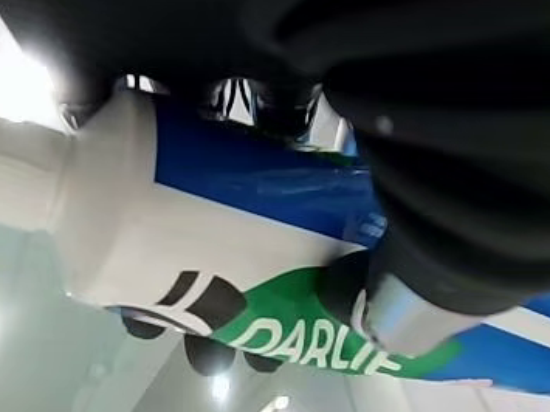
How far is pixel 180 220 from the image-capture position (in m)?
0.100

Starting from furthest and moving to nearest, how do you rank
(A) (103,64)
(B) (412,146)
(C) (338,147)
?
(C) (338,147) → (A) (103,64) → (B) (412,146)

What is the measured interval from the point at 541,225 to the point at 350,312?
0.187 ft

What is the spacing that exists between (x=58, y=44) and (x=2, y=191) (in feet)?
0.105

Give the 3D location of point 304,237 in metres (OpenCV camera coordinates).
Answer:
(0.007, 0.007, 0.111)

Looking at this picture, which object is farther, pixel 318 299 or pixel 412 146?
pixel 318 299

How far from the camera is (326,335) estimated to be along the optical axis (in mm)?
124

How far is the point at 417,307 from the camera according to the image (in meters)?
0.093

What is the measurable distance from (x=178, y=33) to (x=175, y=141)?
0.078 ft

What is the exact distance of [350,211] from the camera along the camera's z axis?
118 mm

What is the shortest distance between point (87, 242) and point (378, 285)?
61mm

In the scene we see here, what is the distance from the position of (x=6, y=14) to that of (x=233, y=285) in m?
0.065

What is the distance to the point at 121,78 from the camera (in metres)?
0.104

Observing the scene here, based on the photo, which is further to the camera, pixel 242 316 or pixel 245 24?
pixel 242 316

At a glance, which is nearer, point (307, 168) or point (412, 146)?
point (412, 146)

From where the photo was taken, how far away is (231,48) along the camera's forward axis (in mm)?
90

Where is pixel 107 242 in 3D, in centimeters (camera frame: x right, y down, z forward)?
(-3.4, 0.7, 9.6)

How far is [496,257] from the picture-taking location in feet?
0.231

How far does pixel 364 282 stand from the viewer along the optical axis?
0.109 metres

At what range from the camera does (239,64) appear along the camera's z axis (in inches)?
3.72

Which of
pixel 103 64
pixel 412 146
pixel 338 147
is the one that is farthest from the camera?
pixel 338 147

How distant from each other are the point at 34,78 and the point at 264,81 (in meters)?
0.046

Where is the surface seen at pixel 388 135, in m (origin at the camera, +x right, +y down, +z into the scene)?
(0.015, -0.009, 0.067)
